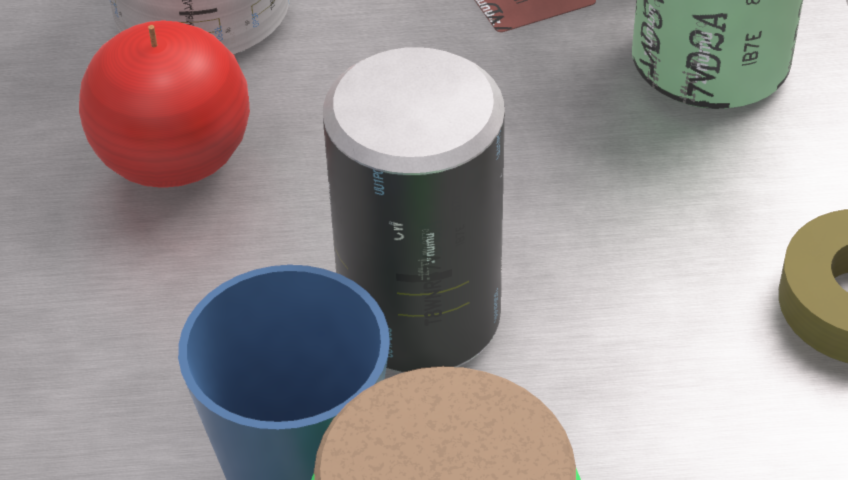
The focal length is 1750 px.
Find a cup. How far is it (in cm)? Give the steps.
Pixel: (279, 365)
Endpoints: (181, 372), (384, 372)
Apparent size = 384 − 181 = 203 px
Real size ≈ 6.9 cm
Depth = focal length × real size ÷ apparent size = 1750 × 6.9 ÷ 203 = 59.5 cm
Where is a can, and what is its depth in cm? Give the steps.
Pixel: (420, 199)
Endpoints: (331, 216), (502, 201)
Apparent size = √((502 − 331)² + (216 − 201)²) = 172 px
Real size ≈ 6.4 cm
Depth = focal length × real size ÷ apparent size = 1750 × 6.4 ÷ 172 = 65.1 cm
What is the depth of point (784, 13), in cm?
76.4
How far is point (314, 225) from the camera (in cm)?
75.8
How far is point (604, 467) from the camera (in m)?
0.67
